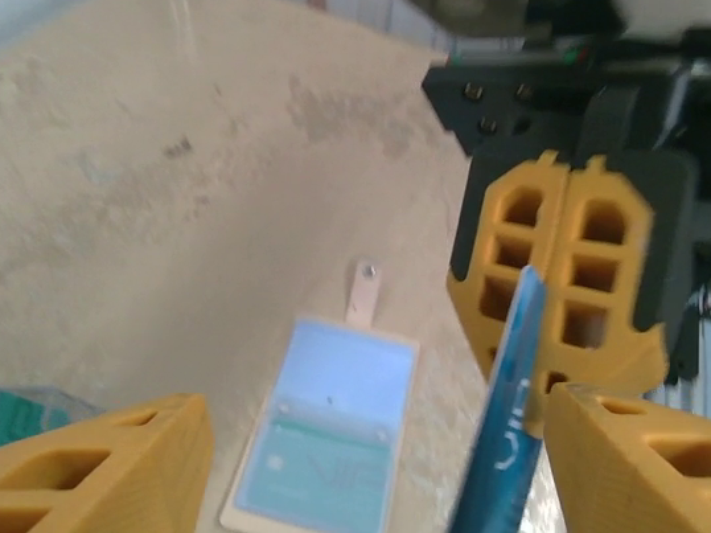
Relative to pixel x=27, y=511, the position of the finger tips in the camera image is higher.
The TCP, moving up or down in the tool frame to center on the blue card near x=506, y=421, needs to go 0.017 m down.
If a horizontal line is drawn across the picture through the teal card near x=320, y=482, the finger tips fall above it.
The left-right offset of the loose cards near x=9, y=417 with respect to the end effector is 0.219 m left.
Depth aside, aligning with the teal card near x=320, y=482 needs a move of 0.034 m left and 0.235 m down.
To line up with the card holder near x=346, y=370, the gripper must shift left.
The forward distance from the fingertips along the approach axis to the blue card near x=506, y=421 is 0.012 m.
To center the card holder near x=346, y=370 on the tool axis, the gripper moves 0.019 m left and 0.204 m down.
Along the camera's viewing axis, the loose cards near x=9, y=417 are 0.309 m out.
